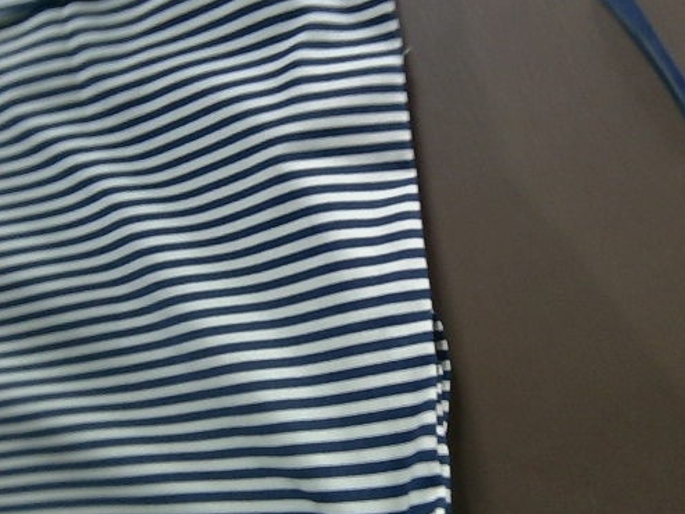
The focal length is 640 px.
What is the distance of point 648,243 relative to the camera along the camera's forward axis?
8.03 inches

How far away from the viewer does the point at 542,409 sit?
0.210 m

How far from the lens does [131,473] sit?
24.4 centimetres

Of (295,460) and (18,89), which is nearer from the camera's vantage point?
(295,460)

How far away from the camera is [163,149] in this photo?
0.828 feet

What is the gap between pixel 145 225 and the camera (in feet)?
0.819

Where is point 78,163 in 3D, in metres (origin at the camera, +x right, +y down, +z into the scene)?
(-0.104, -0.037, 0.260)

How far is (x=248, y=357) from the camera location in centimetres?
23.4

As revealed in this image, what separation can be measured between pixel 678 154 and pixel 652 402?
0.081 m

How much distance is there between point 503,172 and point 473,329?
0.054 m

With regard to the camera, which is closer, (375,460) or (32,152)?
(375,460)

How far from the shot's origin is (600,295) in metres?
0.207

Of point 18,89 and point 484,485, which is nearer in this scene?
point 484,485

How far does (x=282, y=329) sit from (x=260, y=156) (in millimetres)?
64

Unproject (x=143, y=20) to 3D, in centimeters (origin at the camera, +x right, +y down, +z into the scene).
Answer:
(-7.7, -9.2, 25.5)

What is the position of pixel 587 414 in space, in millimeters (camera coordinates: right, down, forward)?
(80, 52, 206)

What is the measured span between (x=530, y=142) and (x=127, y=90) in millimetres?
156

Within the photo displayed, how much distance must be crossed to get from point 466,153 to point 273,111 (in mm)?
73

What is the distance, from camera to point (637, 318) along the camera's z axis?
20.4 cm

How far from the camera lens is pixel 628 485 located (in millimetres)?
203

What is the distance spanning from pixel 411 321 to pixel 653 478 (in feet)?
0.304
